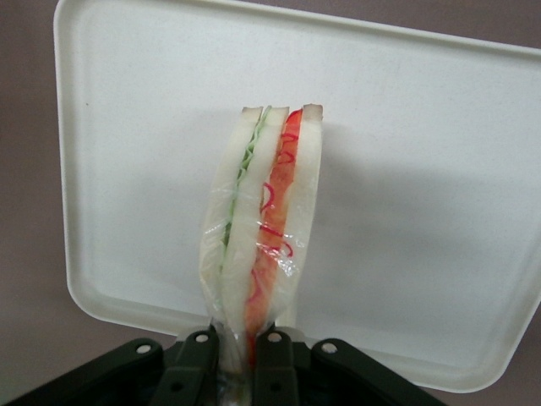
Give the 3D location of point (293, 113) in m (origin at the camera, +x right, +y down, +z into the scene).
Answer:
(0.012, -0.052, 0.181)

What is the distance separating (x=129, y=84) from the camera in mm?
237

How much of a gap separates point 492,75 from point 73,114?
0.295 meters

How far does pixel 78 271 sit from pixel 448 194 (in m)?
0.311

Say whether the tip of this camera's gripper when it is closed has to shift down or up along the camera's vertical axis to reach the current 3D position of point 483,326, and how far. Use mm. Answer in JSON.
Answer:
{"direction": "down", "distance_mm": 45}

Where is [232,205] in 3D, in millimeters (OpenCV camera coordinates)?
(-18, -1, 151)

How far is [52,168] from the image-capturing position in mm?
266

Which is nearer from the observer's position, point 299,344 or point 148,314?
point 299,344

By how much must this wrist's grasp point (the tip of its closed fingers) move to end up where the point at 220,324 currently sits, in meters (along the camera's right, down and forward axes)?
(-0.009, -0.006, -0.035)

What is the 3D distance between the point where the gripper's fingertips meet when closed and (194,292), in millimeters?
136

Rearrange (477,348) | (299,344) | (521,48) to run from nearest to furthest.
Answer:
(299,344) → (521,48) → (477,348)

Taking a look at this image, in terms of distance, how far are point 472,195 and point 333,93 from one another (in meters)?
0.124

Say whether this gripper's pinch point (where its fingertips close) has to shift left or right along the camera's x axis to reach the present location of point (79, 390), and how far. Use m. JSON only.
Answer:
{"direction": "left", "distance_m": 0.041}

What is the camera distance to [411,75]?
21.5cm

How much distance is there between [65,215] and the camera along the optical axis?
267 mm

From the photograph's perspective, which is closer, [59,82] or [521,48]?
[521,48]

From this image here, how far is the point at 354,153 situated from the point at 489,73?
0.318 ft

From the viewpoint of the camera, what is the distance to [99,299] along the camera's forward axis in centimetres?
29.7

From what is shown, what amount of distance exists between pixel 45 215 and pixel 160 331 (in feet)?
0.466

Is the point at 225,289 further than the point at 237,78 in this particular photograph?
No

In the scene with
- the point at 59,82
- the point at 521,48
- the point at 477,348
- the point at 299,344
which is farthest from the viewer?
the point at 477,348

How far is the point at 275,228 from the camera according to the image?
0.465 ft

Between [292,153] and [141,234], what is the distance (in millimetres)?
171

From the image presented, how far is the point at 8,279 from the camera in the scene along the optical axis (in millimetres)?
306

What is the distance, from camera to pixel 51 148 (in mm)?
261

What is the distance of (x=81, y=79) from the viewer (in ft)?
0.783

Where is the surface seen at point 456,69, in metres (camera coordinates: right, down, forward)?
(0.119, -0.089, 0.211)
